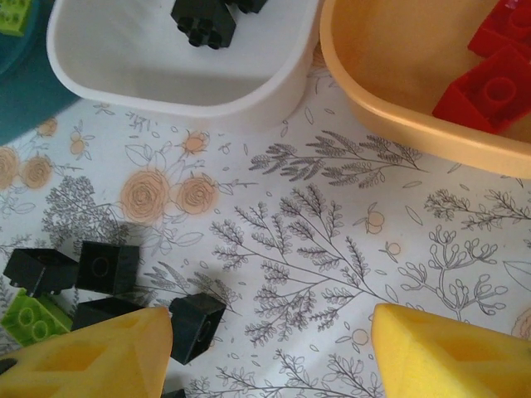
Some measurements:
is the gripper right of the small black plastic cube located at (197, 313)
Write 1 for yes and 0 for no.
1
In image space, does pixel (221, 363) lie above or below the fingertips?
Below.
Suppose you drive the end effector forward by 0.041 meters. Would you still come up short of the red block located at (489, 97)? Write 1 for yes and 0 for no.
1
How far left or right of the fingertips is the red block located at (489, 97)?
10.6 centimeters right.
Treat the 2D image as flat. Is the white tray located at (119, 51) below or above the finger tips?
Above.
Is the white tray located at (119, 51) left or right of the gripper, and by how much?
11.2 centimeters left.
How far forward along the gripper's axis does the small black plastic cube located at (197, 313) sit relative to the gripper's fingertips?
6.7 centimeters.
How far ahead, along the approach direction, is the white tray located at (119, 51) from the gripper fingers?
19.8 centimeters.
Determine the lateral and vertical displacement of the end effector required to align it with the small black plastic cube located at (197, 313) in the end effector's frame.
4.0 centimeters left, 6.2 centimeters down.
